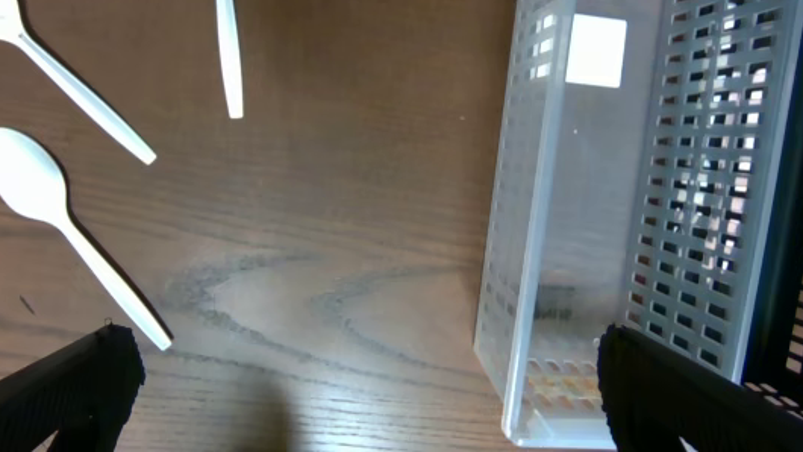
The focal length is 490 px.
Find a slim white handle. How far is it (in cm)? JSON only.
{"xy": [78, 90], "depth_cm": 29.5}
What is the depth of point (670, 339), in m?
0.303
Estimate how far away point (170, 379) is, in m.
0.317
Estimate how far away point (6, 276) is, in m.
0.300
